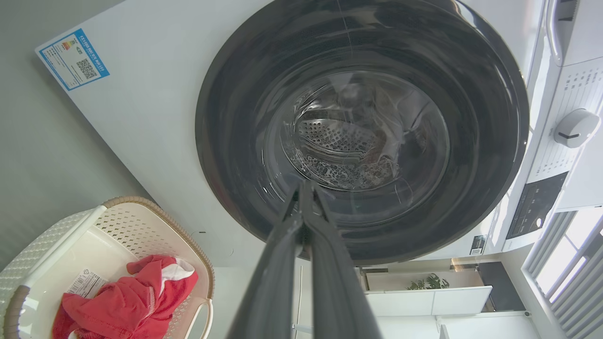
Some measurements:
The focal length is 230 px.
From where the camera is, is pixel (264,89) the more distant one compared to pixel (168,146)? Yes or no?
=> no
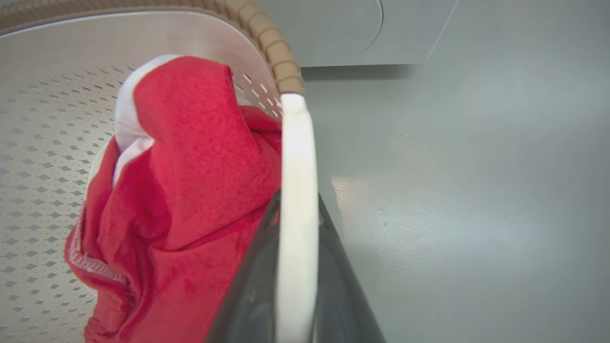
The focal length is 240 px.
From where the camera is, is pixel (406,17) the more distant one compared to pixel (476,197)? Yes or no?
=> no
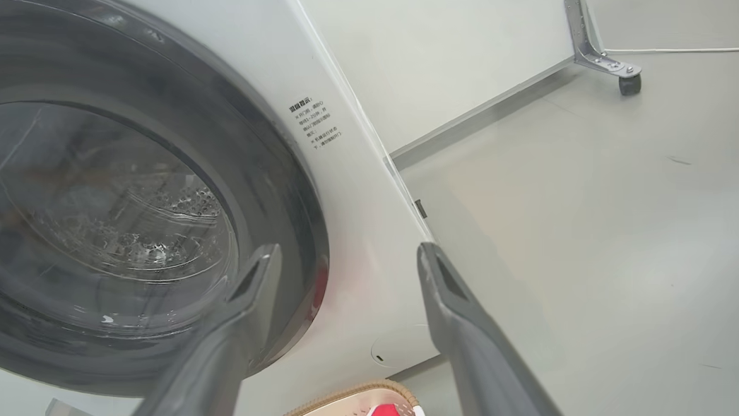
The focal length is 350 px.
From where the camera is, is pixel (427,137) the more distant one compared to pixel (662,183)? Yes or no?
=> yes
